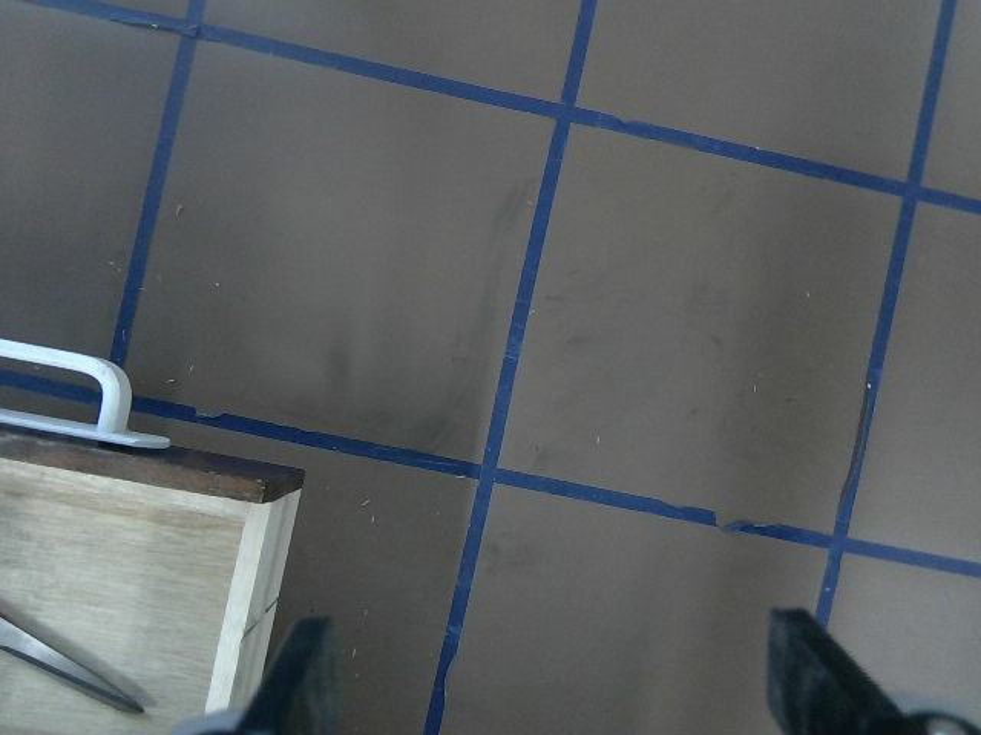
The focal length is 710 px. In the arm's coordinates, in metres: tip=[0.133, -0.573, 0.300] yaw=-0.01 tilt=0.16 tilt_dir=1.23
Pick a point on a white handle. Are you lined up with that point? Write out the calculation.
White handle: pixel (117, 394)
Spot straight below the gripper: (493, 480)
Gap right in the image ≈ -0.166 m
Gap up in the image ≈ 0.057 m
Image right, in the arm's axes = (cos(yaw), sin(yaw)) = (cos(-0.01), sin(-0.01)) = (1.000, -0.010)
Image up, in the arm's axes = (-sin(yaw), cos(yaw)) = (0.010, 1.000)
Move = gap right * image right + gap up * image up = -0.166 * (1.000, -0.010) + 0.057 * (0.010, 1.000) = (-0.165, 0.059) m
New position = tip + move = (0.133, -0.573) + (-0.165, 0.059) = (-0.032, -0.514) m
Distance to move = sqrt((-0.165)^2 + 0.059^2) = 0.175 m
Lined up (within 0.02 m)? 0.175 >= 0.02, so no
